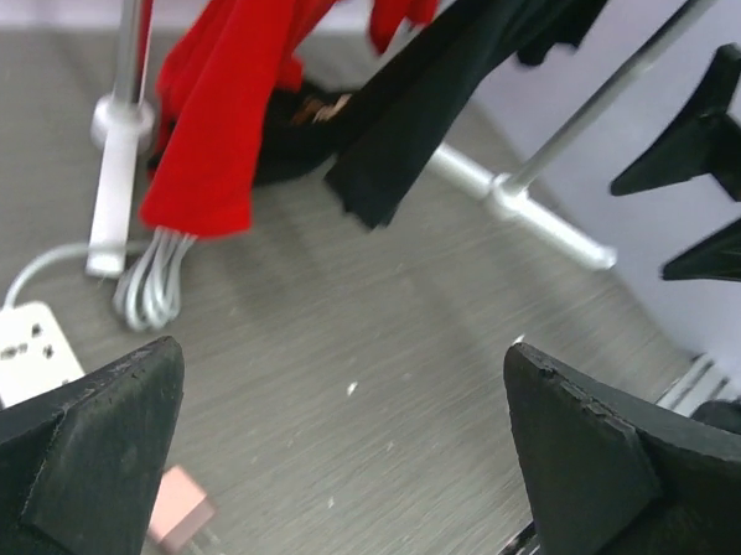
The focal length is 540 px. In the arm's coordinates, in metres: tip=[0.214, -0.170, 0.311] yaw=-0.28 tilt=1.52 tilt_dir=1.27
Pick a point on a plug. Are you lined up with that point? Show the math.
Plug: at (27, 356)
Where the gripper would land if lowered straight down: (177, 543)
Gap right in the image ~ -0.123 m
Gap up in the image ~ 0.101 m
Image right, in the arm's axes = (cos(yaw), sin(yaw)) = (cos(-0.28), sin(-0.28)) = (0.961, -0.276)
Image up, in the arm's axes = (-sin(yaw), cos(yaw)) = (0.276, 0.961)
Move = gap right * image right + gap up * image up = -0.123 * (0.961, -0.276) + 0.101 * (0.276, 0.961) = (-0.090, 0.131) m
New position = tip + move = (0.214, -0.170) + (-0.090, 0.131) = (0.124, -0.039) m
Distance to move = sqrt((-0.090)**2 + 0.131**2) = 0.159 m
Lined up (within 0.02 m)? 0.159 >= 0.02, so no
